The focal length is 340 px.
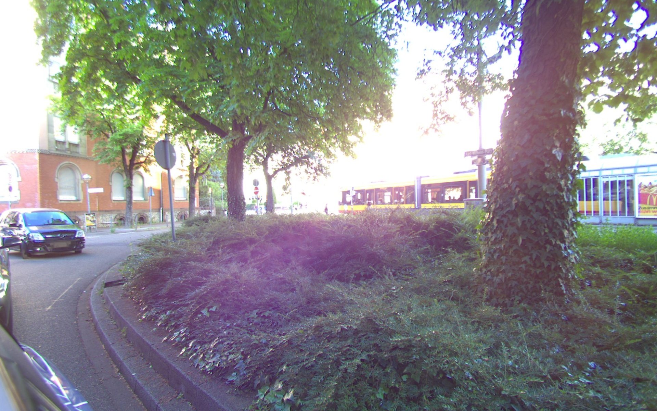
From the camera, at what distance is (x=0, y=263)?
402 centimetres

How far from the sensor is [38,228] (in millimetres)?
11064

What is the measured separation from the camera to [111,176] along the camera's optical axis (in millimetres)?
27930

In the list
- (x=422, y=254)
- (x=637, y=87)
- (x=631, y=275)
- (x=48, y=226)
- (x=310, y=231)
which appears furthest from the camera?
(x=48, y=226)

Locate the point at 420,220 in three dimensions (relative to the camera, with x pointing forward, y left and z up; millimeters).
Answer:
(6620, -1873, -305)

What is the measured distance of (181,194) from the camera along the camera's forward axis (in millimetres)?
34855

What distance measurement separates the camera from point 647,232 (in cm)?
521

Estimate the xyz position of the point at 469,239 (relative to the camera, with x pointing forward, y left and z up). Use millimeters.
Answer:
(6004, -2574, -599)

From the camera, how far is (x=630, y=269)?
3.76 metres

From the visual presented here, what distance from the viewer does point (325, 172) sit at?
2236 centimetres

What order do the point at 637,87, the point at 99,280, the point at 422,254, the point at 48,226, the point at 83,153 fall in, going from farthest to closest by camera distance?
1. the point at 83,153
2. the point at 48,226
3. the point at 99,280
4. the point at 422,254
5. the point at 637,87

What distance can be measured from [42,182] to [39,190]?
56 cm

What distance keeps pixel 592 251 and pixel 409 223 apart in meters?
3.59

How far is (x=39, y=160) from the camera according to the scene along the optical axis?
22130 mm

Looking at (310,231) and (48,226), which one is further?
(48,226)

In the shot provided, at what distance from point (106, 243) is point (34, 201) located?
433 inches

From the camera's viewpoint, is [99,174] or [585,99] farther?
[99,174]

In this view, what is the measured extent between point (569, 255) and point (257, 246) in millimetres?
4115

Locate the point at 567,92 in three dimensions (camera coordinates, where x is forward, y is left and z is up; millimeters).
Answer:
(2988, -2138, 950)

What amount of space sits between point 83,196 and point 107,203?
2373mm

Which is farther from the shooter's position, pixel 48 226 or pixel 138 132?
pixel 138 132

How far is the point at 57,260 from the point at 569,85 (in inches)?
529

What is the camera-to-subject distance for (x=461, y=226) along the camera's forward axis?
6.29m
